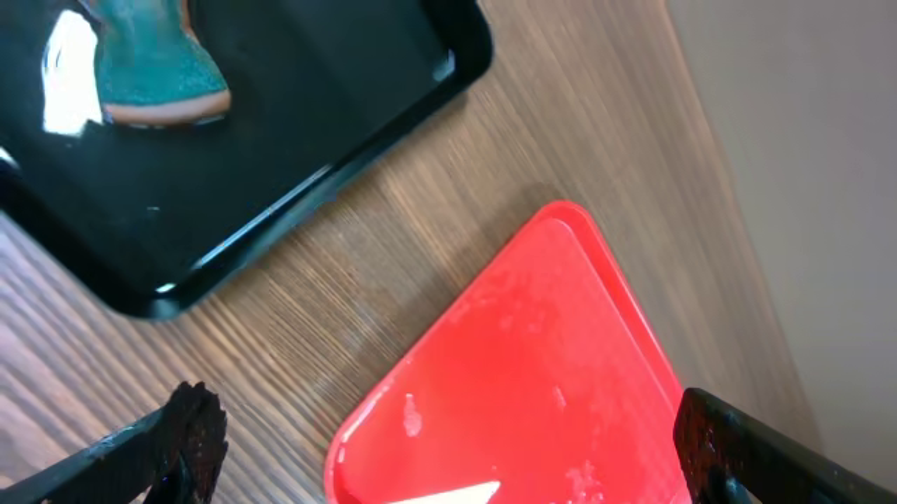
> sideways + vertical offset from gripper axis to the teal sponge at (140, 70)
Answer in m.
Go 0.140 metres to the left and 0.057 metres up.
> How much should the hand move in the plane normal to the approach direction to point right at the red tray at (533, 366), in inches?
The alignment correction needed for the red tray at (533, 366) in gripper coordinates is 2.8 inches to the right and 7.2 inches down.
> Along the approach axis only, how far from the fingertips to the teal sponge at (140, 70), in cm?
Approximately 14.9 centimetres.
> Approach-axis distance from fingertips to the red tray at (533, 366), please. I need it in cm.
23.4 centimetres more.
